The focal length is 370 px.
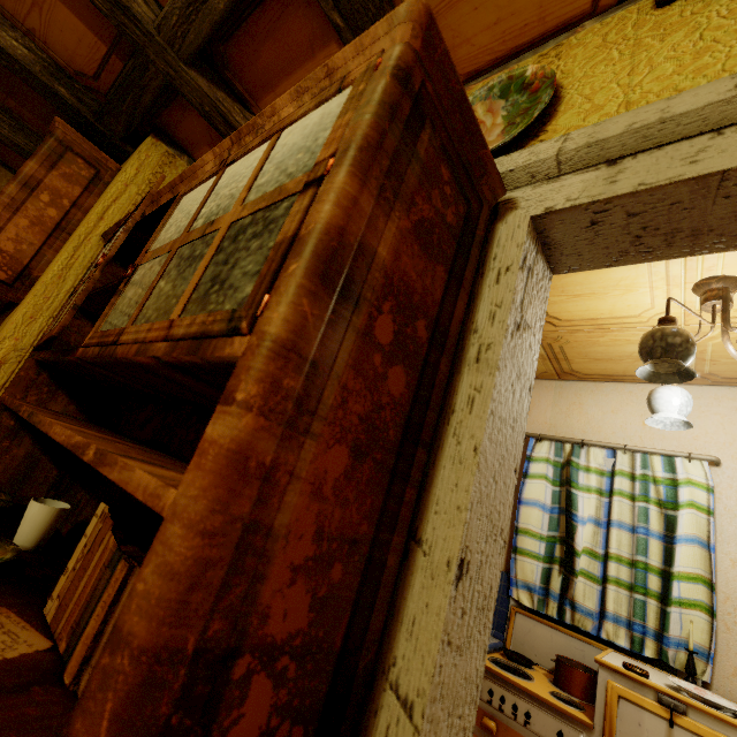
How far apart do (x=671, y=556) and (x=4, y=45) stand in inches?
179

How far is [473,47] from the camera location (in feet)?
4.18

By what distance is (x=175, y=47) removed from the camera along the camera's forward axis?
4.87ft

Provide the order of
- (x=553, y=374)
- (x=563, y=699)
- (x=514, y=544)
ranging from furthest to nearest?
1. (x=553, y=374)
2. (x=514, y=544)
3. (x=563, y=699)

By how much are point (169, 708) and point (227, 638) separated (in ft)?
0.23

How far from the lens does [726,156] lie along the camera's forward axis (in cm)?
65

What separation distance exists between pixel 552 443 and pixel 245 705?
3108 millimetres

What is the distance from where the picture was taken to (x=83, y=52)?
1767 millimetres

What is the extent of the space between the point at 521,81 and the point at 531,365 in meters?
0.91

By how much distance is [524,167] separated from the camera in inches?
35.1

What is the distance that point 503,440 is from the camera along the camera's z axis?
2.50 ft

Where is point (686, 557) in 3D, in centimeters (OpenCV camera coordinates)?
(194, 116, 225)

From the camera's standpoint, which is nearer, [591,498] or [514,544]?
[591,498]

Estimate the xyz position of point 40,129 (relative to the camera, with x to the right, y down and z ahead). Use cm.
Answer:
(-212, -154, 238)

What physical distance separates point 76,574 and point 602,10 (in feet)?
6.76

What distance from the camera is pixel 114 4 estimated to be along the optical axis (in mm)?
1391

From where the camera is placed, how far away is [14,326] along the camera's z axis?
1615mm

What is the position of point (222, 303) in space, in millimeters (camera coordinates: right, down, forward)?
(-234, -104, 591)

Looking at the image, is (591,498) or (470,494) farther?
(591,498)

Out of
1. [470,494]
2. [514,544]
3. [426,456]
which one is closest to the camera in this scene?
[470,494]

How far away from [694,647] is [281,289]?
10.1 feet

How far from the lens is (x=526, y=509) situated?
2.92m
